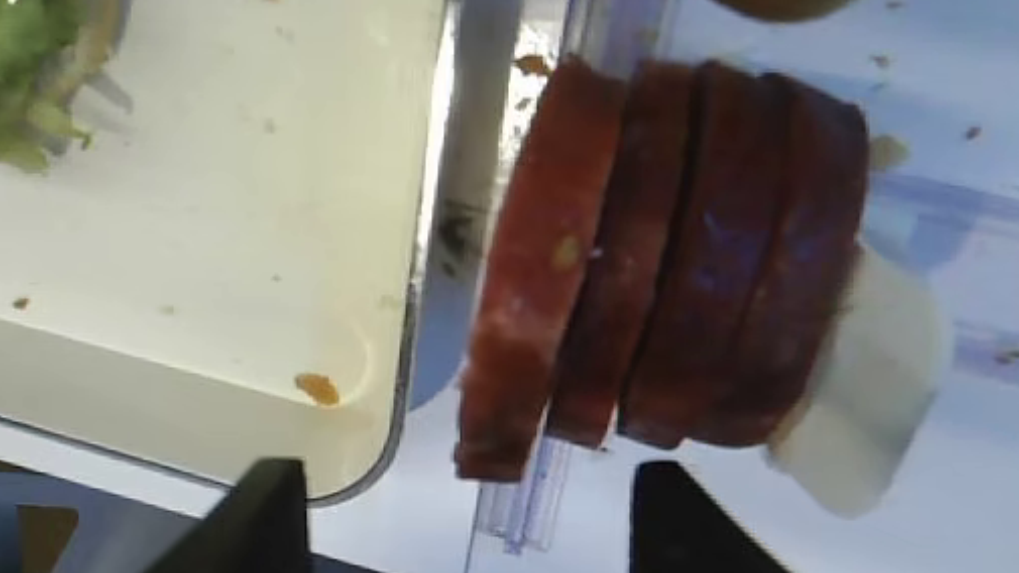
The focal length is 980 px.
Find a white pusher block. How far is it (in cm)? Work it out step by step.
Pixel: (870, 378)
Edge pixels: (814, 499), (919, 277)
Apparent span = √((919 - 814)² + (499 - 277)²) = 246 px
Physical span ≈ 3.7 cm
Depth = focal length · physical span / apparent span = 980 · 3.7 / 246 = 14.7 cm
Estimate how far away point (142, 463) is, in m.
0.22
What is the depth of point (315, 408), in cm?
23.3
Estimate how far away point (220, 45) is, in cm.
20.0
